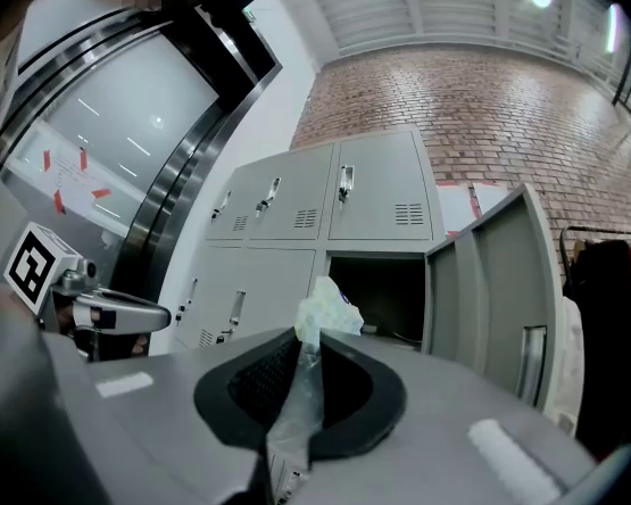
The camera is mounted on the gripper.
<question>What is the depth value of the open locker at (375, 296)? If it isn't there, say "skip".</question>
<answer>60.1 centimeters.</answer>
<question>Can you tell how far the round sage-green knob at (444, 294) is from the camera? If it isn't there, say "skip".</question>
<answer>skip</answer>
